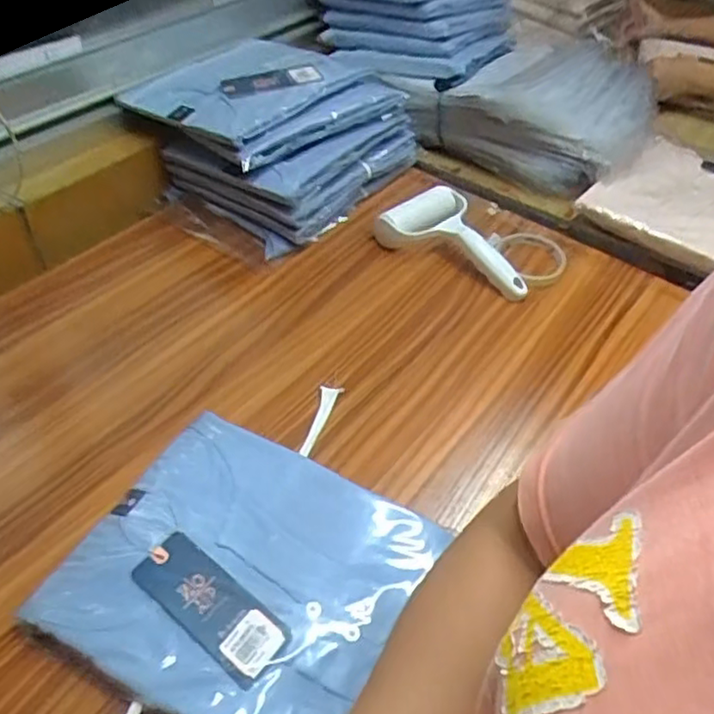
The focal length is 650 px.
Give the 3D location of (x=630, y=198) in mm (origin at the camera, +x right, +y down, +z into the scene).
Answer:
(347, -201, 826)

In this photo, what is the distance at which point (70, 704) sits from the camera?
434 mm

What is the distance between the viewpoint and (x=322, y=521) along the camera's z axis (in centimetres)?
50.5

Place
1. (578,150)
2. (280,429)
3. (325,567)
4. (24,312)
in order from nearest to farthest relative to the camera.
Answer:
(325,567)
(280,429)
(24,312)
(578,150)

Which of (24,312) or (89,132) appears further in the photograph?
(89,132)

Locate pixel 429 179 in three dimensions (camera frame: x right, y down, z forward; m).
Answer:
(0.102, -0.249, 0.913)

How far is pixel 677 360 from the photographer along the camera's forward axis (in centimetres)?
24.4

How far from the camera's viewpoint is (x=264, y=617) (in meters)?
0.450

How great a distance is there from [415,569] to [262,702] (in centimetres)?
14.1

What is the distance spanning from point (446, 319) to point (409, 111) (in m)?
0.323

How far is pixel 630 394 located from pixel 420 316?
461 millimetres

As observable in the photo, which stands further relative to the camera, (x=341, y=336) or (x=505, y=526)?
(x=341, y=336)

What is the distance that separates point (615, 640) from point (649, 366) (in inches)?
4.95

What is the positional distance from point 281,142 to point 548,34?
70.1cm

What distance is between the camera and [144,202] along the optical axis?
0.834 metres

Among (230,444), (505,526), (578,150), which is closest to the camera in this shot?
(505,526)

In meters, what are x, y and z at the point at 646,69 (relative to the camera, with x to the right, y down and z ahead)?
(0.463, -0.461, 1.042)

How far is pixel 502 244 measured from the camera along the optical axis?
820mm

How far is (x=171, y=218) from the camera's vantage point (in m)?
0.808

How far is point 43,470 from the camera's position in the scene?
0.560 m

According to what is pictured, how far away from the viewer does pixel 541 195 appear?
2.892 feet

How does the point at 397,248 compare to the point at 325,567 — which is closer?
the point at 325,567

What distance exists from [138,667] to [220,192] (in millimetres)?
541
